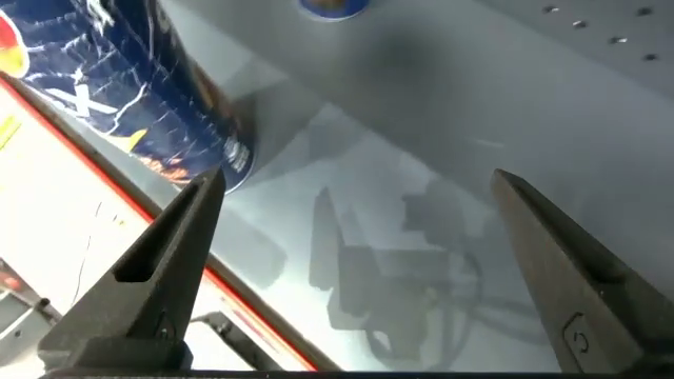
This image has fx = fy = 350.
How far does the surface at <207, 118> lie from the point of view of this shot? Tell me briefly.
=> Maybe 0.184 m.
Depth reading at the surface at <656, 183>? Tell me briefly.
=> 0.246 m from the camera.
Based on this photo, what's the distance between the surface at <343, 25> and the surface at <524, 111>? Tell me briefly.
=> Estimated: 0.171 m.
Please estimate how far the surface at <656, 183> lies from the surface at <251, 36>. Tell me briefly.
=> The distance is about 0.343 m.
